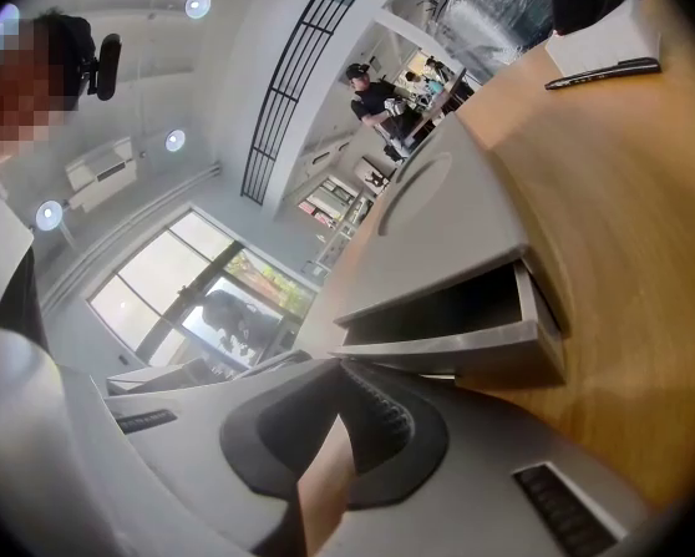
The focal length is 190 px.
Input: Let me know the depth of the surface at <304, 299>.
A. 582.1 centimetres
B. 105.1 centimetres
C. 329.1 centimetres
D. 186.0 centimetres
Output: A.
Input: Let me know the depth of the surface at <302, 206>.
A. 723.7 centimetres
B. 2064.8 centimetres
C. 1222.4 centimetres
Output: A.
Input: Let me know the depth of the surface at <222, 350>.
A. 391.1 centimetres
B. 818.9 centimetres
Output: A.
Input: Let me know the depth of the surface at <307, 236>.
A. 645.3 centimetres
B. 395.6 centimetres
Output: A.
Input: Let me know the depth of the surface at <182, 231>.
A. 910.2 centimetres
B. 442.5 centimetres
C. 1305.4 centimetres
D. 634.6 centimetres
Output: B.
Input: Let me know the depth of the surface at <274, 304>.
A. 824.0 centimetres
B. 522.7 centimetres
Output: B.
